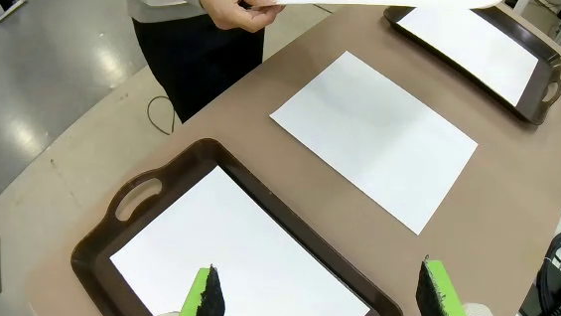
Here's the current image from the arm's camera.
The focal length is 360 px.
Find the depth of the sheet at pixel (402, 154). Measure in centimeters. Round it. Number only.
56
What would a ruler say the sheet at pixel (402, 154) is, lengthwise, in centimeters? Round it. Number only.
29
